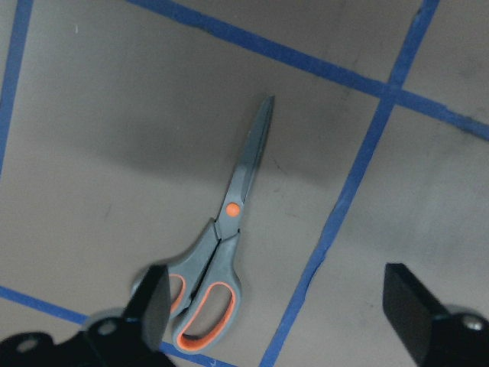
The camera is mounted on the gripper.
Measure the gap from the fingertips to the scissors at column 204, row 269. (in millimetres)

112 mm.

